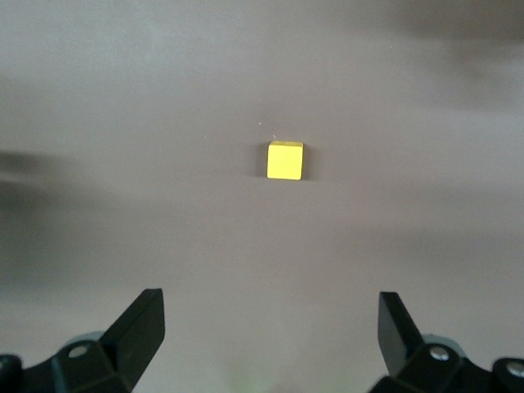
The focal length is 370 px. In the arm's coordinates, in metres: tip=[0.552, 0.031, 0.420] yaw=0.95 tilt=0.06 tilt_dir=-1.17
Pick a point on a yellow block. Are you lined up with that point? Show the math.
Yellow block: pixel (284, 159)
Spot straight below the gripper: (297, 165)
Error right in the image ≈ -0.019 m
Error up in the image ≈ 0.009 m
Image right, in the arm's axes = (cos(yaw), sin(yaw)) = (cos(0.95), sin(0.95)) = (0.582, 0.813)
Image up, in the arm's axes = (-sin(yaw), cos(yaw)) = (-0.813, 0.582)
Move = error right * image right + error up * image up = -0.019 * (0.582, 0.813) + 0.009 * (-0.813, 0.582) = (-0.018, -0.010) m
Goal = tip + move = (0.552, 0.031) + (-0.018, -0.010) = (0.534, 0.021) m
Distance to move = sqrt((-0.018)^2 + (-0.010)^2) = 0.021 m
Lined up (within 0.02 m)? 0.021 >= 0.02, so no
